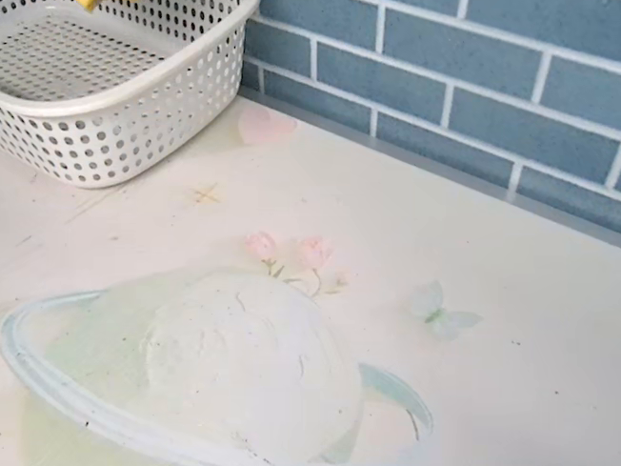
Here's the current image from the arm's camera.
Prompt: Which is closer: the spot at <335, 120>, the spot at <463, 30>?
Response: The spot at <463, 30>.

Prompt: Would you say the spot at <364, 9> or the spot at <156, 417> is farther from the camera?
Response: The spot at <364, 9>.

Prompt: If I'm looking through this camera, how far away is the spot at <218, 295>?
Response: 43 centimetres.

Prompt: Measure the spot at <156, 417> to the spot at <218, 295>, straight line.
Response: 10 centimetres.

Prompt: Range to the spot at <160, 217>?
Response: 48 centimetres.

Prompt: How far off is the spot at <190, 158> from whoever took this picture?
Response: 53 centimetres.

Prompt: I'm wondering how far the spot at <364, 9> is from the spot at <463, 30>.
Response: 8 centimetres.

